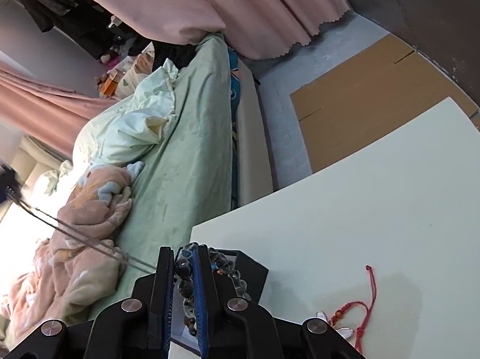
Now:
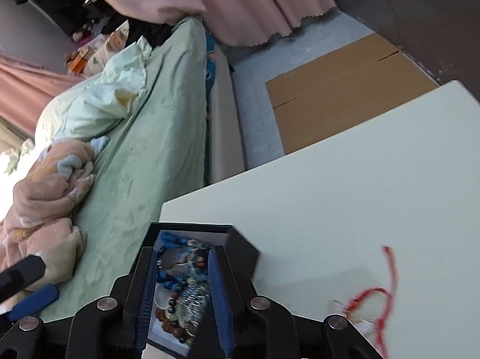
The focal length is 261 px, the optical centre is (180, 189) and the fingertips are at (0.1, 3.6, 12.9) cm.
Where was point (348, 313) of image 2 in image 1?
[333, 321]
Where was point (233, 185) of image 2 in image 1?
[253, 210]
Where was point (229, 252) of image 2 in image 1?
[239, 273]
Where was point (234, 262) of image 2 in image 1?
[242, 278]
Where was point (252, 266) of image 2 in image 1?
[261, 283]
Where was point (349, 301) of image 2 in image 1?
[334, 312]
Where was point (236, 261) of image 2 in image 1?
[246, 280]
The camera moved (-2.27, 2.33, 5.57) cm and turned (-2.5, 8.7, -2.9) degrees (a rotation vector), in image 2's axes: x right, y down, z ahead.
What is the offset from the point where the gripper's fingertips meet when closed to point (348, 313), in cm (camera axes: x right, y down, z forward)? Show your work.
In image 1: (333, 321)
Lens distortion: noticeable, but triangulation still works here
Corrected for the turn = (333, 321) rotated by (2.5, -8.7, 2.9) degrees = (276, 304)
Shift in x = 276 - 348 = -72 px
Pixels from centre = 276 - 180 = 96 px
Depth = (focal length · move right - pixels from centre · move ahead) / shift = (261 · (-2.27) - 96 · 5.57) / (-72) = (-592.47 - 534.72) / (-72) = -1127.19 / (-72) = 15.7 cm
Right of the camera ≈ 13.3 cm
Down from the camera ≈ 9.8 cm
From the fingertips = (right, down, depth) - fingertips = (13.3, 9.8, 15.7) - (0.1, 3.6, 12.9) = (13.2, 6.2, 2.8) cm
Between the fingers? no
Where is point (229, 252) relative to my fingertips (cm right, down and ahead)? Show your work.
In image 1: (239, 273)
Lens distortion: too large to triangulate
Estimated depth ≈ 19.4 cm
Right of the camera ≈ 3.8 cm
Down from the camera ≈ 4.9 cm
From the fingertips = (right, down, depth) - fingertips = (3.8, 4.9, 19.4) - (0.1, 3.6, 12.9) = (3.7, 1.3, 6.5) cm
Between the fingers? no
